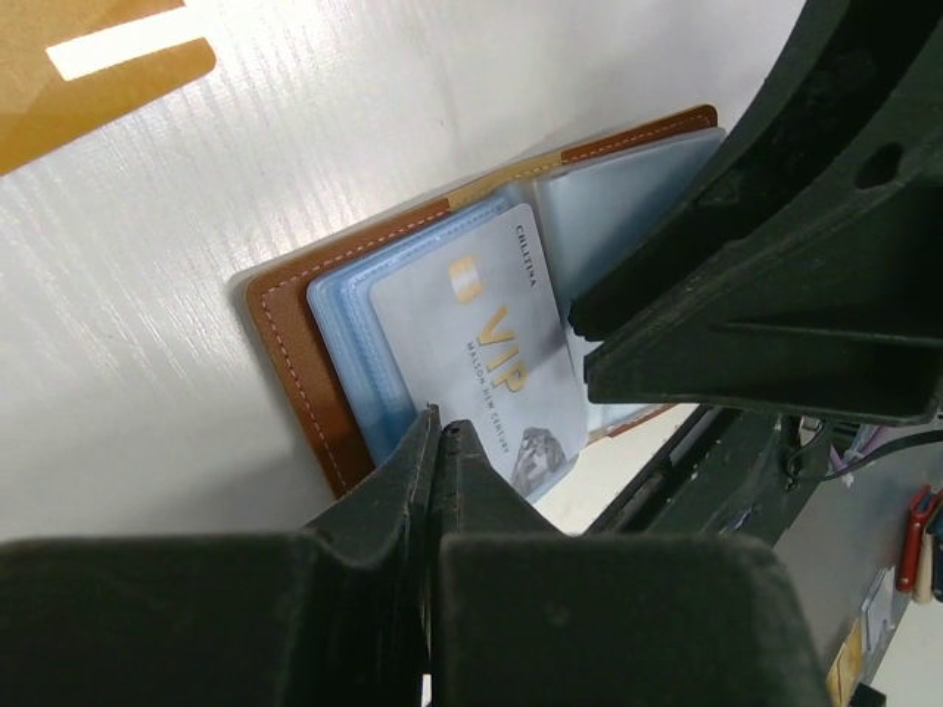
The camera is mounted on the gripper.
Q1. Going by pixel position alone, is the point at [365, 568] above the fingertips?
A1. no

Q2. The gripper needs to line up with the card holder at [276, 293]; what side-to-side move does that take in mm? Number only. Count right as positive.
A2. -37

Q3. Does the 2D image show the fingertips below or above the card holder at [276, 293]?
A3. below

